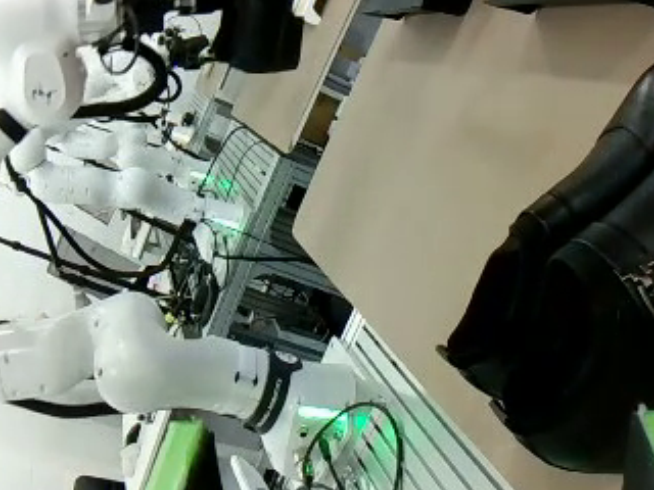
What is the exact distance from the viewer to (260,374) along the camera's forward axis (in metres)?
1.06

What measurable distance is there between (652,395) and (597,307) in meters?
0.07

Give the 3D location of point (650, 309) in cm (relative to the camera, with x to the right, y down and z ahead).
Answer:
(17.9, 3.6, 38.3)

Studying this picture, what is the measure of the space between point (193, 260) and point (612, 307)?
192.7 centimetres

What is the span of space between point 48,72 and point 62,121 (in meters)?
0.07

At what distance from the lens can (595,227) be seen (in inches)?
16.55

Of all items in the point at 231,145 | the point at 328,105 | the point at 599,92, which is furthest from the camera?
the point at 231,145

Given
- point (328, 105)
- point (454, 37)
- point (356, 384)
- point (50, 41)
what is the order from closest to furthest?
point (50, 41), point (454, 37), point (356, 384), point (328, 105)

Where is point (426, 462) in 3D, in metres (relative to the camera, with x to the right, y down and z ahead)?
(0.122, 0.275, 0.900)

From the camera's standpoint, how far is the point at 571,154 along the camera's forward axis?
0.61 m

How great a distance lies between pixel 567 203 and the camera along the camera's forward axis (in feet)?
1.55

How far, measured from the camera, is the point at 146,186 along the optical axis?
2.09 metres

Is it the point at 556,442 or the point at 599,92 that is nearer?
the point at 556,442

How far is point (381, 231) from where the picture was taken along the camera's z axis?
0.91 m

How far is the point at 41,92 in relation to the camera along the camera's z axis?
2.736ft

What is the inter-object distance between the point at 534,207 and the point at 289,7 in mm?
505

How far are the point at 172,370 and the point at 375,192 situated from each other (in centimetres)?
36.2

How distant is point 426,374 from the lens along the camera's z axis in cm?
70.7

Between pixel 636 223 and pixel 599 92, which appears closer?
pixel 636 223

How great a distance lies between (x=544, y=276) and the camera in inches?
16.77

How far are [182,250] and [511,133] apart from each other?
1.65 meters

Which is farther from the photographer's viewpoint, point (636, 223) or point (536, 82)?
point (536, 82)

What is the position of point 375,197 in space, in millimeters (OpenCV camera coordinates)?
(63, -63, 971)
